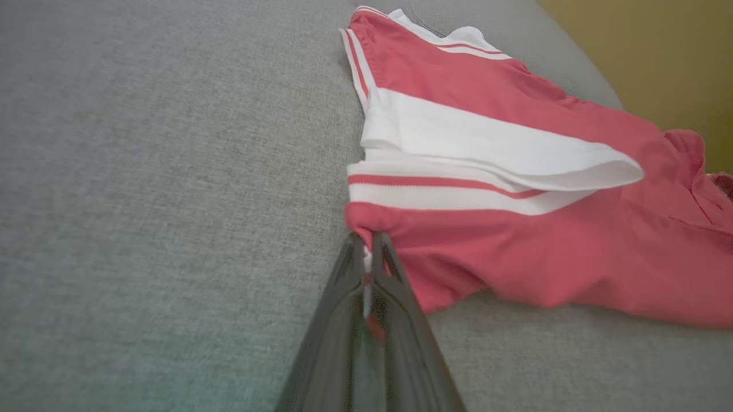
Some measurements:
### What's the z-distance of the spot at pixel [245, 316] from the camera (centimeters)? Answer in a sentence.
From where the picture was taken, the spot at pixel [245, 316] is about 8.2 centimeters away.

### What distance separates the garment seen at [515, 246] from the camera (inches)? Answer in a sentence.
The range from the camera to the garment seen at [515, 246] is 4.3 inches.

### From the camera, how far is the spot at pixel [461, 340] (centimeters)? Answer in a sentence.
The spot at pixel [461, 340] is at a depth of 10.2 centimeters.

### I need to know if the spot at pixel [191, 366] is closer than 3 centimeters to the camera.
no

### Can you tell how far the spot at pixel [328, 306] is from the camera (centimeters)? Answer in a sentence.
The spot at pixel [328, 306] has a depth from the camera of 7.2 centimeters.

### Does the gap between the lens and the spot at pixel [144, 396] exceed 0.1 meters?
no

